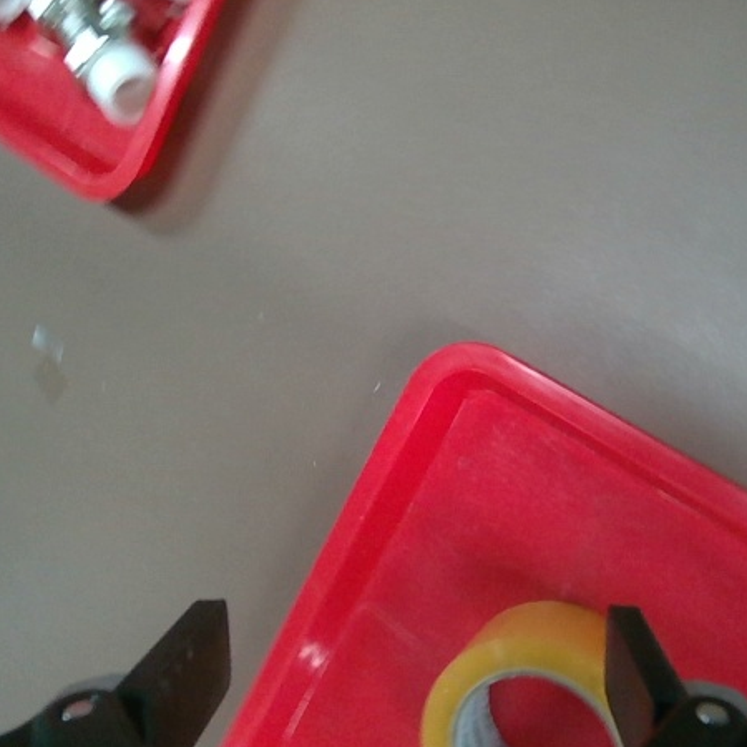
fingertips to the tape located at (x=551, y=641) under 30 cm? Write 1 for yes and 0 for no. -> 1
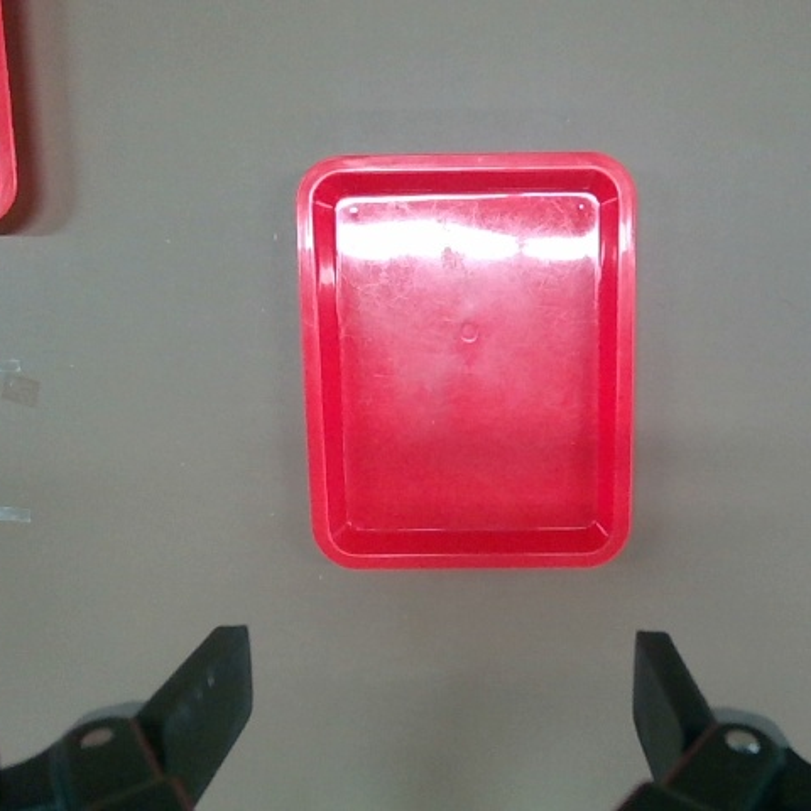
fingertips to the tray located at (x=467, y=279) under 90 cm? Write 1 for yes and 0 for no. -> 1
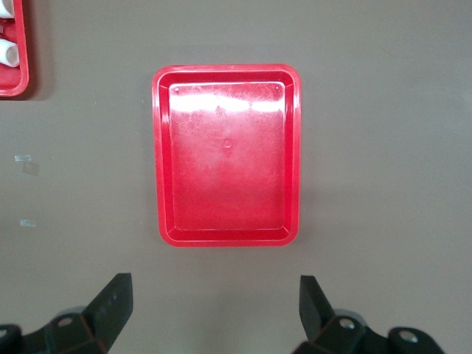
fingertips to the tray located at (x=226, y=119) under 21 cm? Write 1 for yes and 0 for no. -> 0
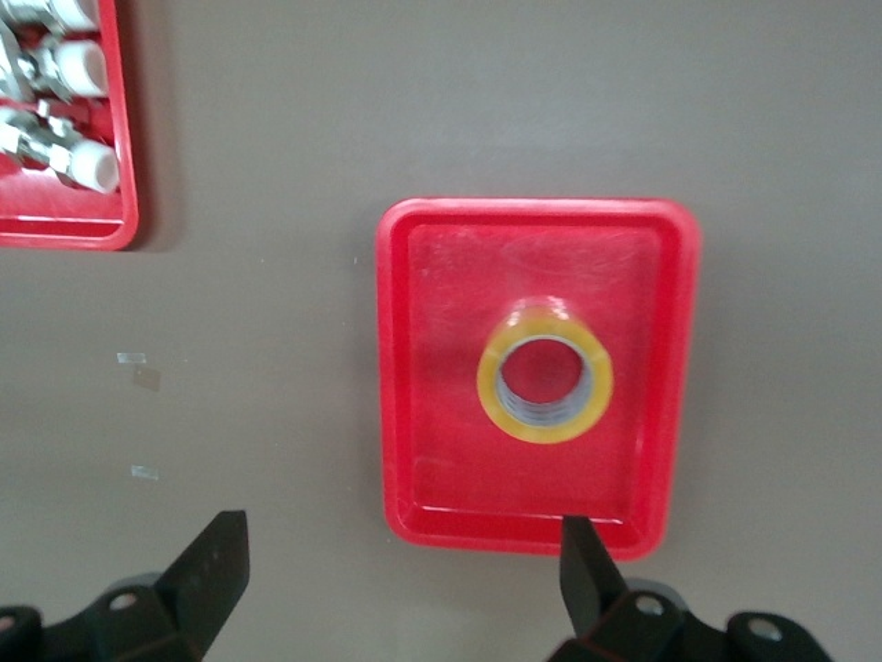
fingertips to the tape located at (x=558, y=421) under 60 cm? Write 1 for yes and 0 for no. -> 1
